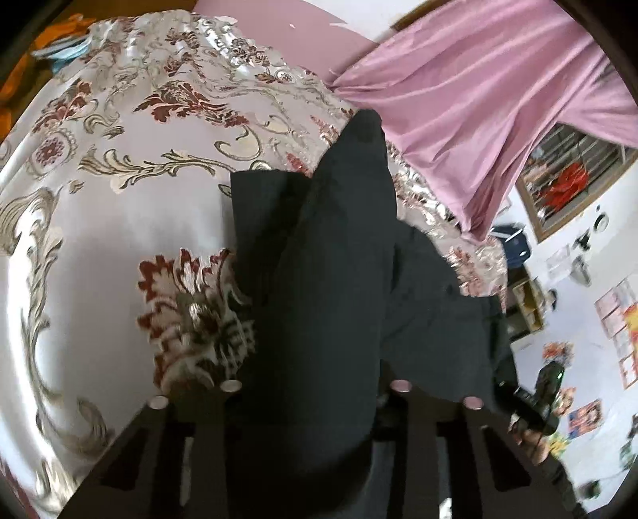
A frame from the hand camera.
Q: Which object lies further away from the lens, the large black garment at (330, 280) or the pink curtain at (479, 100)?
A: The pink curtain.
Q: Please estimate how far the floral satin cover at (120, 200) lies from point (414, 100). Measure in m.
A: ~1.13 m.
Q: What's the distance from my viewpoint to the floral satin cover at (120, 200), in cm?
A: ~10 cm.
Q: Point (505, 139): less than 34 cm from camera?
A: No.
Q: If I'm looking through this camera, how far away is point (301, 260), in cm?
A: ~11 cm.
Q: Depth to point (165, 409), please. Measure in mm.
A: ~65 mm.
